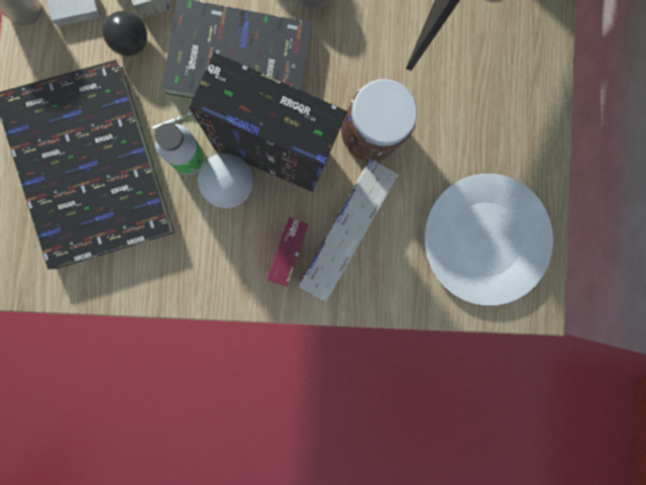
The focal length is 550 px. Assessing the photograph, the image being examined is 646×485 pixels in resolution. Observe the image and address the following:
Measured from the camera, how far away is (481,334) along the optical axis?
1.51 metres

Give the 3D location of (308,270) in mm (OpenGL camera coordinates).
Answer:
(-19, -37, -728)

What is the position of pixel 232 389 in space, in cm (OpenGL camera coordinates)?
(-24.0, -39.0, -145.4)

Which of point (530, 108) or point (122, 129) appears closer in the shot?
point (122, 129)

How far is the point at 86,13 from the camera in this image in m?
0.73

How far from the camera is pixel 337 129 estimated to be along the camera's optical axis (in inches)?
22.03

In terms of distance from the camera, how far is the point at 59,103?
2.353ft

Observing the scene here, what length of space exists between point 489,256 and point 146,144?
1.653 ft

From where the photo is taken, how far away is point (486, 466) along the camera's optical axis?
149.9cm

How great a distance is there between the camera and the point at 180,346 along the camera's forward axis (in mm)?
1447

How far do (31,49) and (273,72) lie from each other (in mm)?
330

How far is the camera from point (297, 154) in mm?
556

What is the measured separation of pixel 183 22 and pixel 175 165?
208 mm

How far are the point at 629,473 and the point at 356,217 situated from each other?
132.4 cm

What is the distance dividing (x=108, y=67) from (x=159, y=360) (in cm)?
91.1

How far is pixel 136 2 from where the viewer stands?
0.72 metres

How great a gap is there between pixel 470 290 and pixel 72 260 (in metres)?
0.54

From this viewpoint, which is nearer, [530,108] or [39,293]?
[39,293]

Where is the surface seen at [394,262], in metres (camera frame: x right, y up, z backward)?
(0.101, -0.028, -0.773)

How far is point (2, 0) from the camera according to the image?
66.1 centimetres

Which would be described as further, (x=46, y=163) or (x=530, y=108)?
(x=530, y=108)
